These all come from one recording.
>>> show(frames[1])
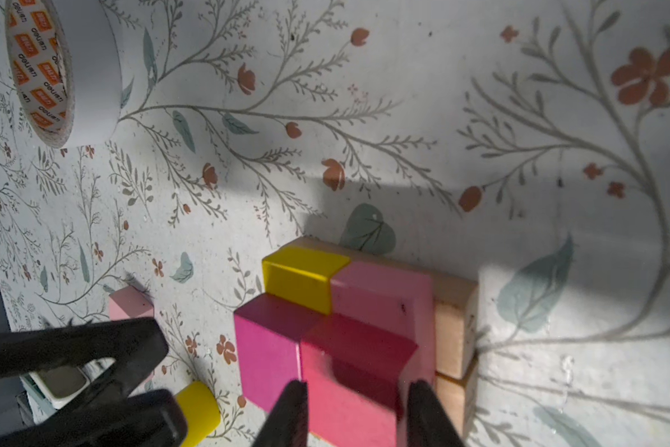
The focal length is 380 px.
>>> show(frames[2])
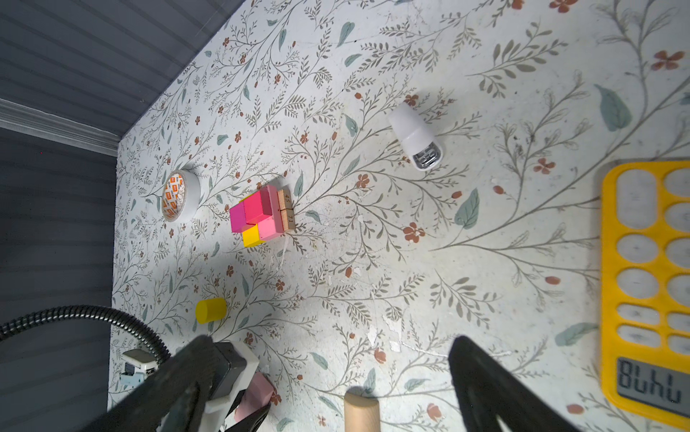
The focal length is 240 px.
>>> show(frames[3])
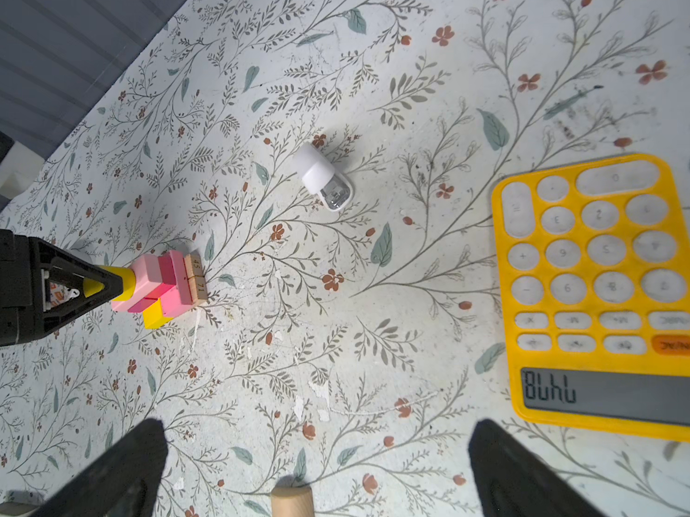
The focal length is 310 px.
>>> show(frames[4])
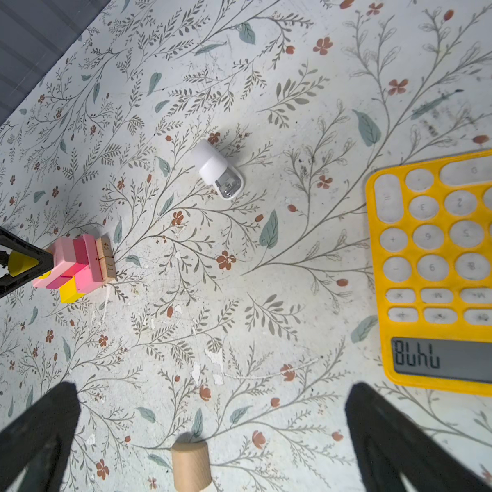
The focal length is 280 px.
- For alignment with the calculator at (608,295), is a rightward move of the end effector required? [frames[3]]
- Yes
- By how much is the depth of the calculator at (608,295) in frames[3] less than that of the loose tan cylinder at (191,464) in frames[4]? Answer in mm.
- 66 mm
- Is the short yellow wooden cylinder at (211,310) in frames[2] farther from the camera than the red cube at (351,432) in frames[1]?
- Yes
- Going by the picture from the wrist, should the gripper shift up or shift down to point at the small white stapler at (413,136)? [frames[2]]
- Up
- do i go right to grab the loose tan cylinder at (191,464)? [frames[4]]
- No
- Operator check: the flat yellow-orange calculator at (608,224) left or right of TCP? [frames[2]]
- Right
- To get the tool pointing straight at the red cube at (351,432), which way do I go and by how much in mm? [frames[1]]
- Left by 1 mm, down by 14 mm
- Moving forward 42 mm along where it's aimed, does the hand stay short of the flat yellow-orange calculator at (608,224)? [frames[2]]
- Yes
